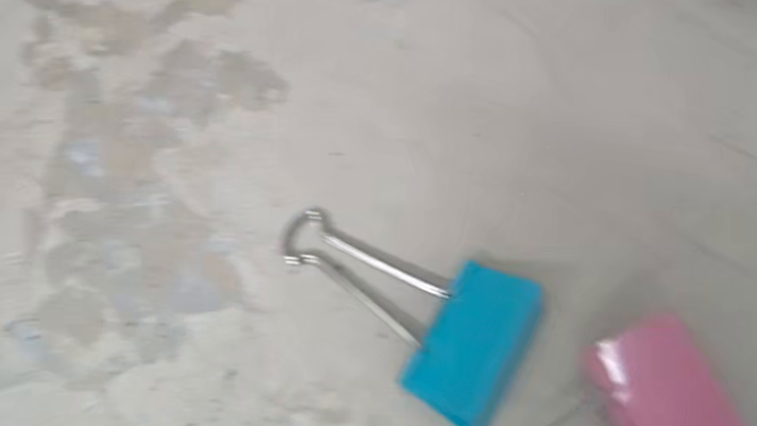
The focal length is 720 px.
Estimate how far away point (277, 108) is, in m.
0.31
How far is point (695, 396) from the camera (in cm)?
22.8
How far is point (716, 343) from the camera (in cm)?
25.7
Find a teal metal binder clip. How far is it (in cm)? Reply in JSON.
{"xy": [467, 356], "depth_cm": 24.5}
